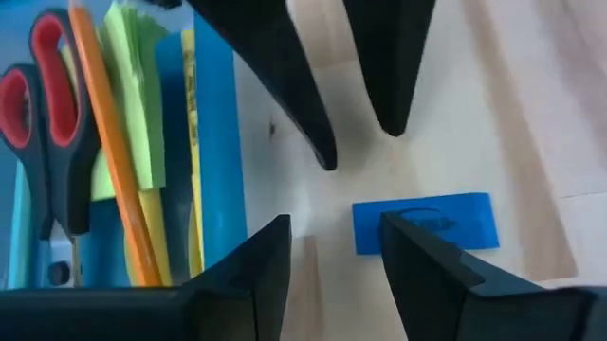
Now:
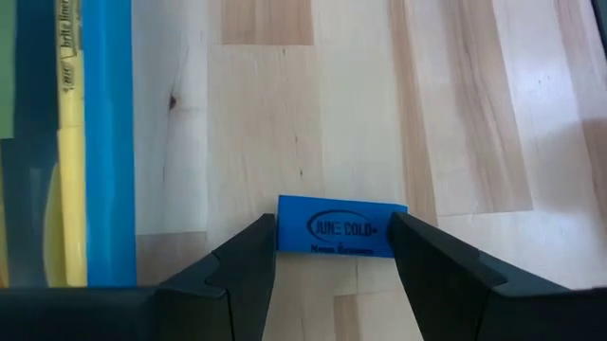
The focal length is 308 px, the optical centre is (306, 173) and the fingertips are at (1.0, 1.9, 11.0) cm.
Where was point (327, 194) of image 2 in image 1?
[424, 193]
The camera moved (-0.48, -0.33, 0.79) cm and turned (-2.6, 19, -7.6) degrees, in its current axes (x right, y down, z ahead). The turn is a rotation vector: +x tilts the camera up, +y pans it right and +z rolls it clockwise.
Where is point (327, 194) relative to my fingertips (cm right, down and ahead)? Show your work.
In image 1: (424, 193)
Lens distortion: small
Without the rotation = (424, 193) rotated by (2.6, -19, 7.6) degrees = (314, 186)
Shift in x = 314 - 327 = -13 px
Pixels from centre = 314 - 306 = 8 px
Depth = (focal length * move right - pixels from centre * move ahead) / shift = (308 * (-0.48) - 8 * 0.79) / (-13) = (-147.84 - 6.32) / (-13) = -154.16 / (-13) = 11.9 cm
Right of the camera = (x - centre x) * depth / focal length = (327 - 306) * 11.9 / 308 = 0.8 cm
Down from the camera = (y - centre y) * depth / focal length = (194 - 173) * 11.9 / 308 = 0.8 cm
From the fingertips = (right, down, depth) - fingertips = (0.8, 0.8, 11.9) - (1.0, 1.9, 11.0) = (-0.2, -1.1, 0.9) cm
Between the fingers? maybe
